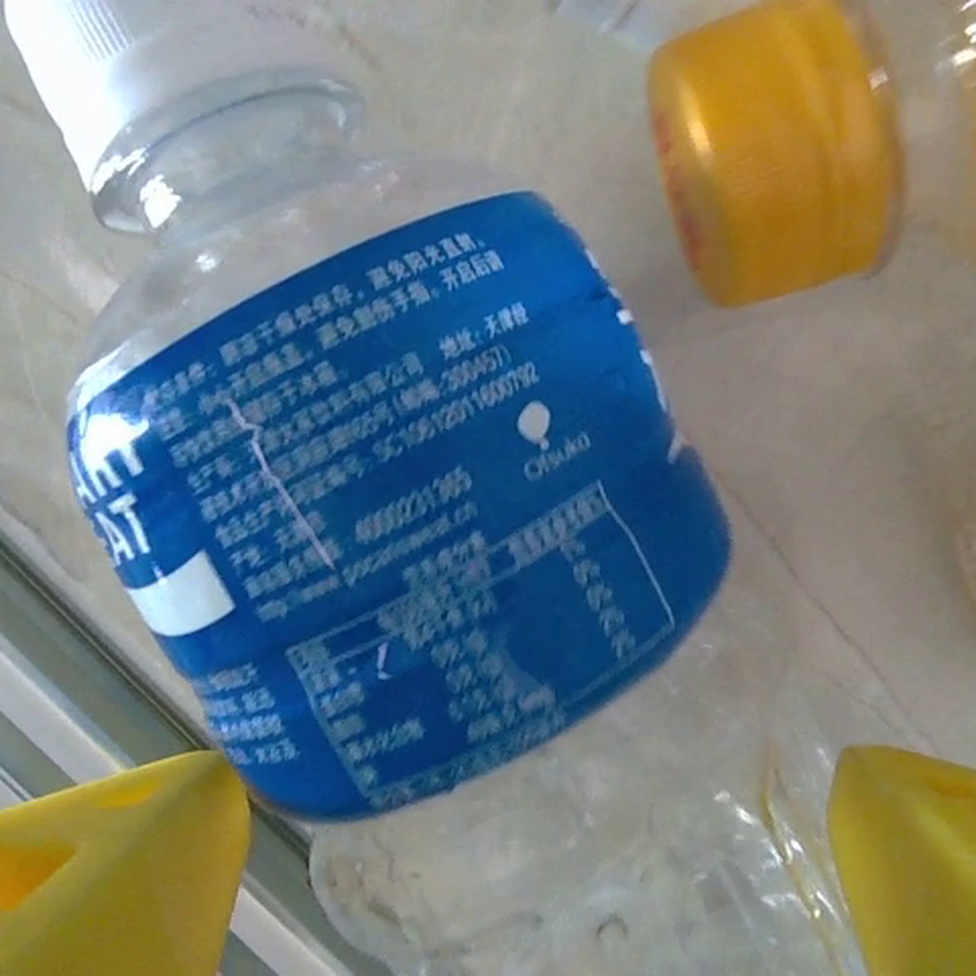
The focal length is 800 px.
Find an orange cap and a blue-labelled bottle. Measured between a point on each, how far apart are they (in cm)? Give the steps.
Orange cap: pixel (769, 116), depth ≈ 7.7 cm
Blue-labelled bottle: pixel (395, 493), depth ≈ 6.5 cm
Gap across the image ≈ 5.0 cm
Depth gap = 7.7 - 6.5 = 1.2 cm
Distance = sqrt(gap across the image^2 + depth gap^2) = sqrt(5.0^2 + 1.2^2) = 5.1 cm
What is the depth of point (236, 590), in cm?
6.7
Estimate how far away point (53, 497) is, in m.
0.130
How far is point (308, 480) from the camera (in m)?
0.065
